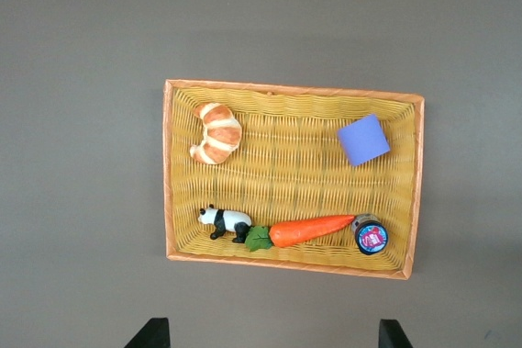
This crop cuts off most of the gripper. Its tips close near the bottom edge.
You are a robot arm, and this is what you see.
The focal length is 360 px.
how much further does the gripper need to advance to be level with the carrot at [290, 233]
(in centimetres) Still 42.6 centimetres.
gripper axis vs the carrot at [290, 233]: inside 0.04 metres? Yep.
